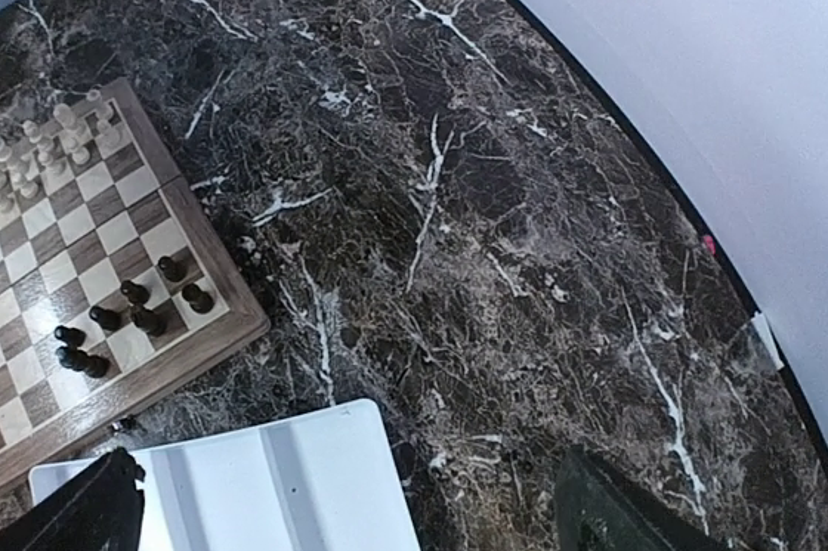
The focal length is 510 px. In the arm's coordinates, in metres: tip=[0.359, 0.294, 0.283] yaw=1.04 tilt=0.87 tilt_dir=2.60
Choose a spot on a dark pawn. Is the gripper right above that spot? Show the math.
Dark pawn: pixel (201, 303)
Going straight down, the gripper lands at: (344, 459)
Gap right in the image ≈ -0.102 m
Gap up in the image ≈ 0.106 m
Image right, in the arm's axes = (cos(yaw), sin(yaw)) = (cos(1.04), sin(1.04)) = (0.506, 0.862)
Image up, in the arm's axes = (-sin(yaw), cos(yaw)) = (-0.862, 0.506)
Move = gap right · image right + gap up · image up = -0.102 · (0.506, 0.862) + 0.106 · (-0.862, 0.506) = (-0.143, -0.034) m
New position = tip + move = (0.359, 0.294) + (-0.143, -0.034) = (0.216, 0.260) m
Distance to move = √((-0.143)² + (-0.034)²) = 0.147 m
Lined up (within 0.02 m)? 0.147 ≥ 0.02, so no
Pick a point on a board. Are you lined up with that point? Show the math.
Board: pixel (53, 259)
Going straight down, the gripper lands at: (344, 459)
Gap right in the image ≈ -0.241 m
Gap up in the image ≈ 0.142 m
Image right, in the arm's axes = (cos(yaw), sin(yaw)) = (cos(1.04), sin(1.04)) = (0.506, 0.862)
Image up, in the arm's axes = (-sin(yaw), cos(yaw)) = (-0.862, 0.506)
Move = gap right · image right + gap up · image up = -0.241 · (0.506, 0.862) + 0.142 · (-0.862, 0.506) = (-0.244, -0.136) m
New position = tip + move = (0.359, 0.294) + (-0.244, -0.136) = (0.115, 0.158) m
Distance to move = √((-0.244)² + (-0.136)²) = 0.279 m
Lined up (within 0.02 m)? 0.279 ≥ 0.02, so no
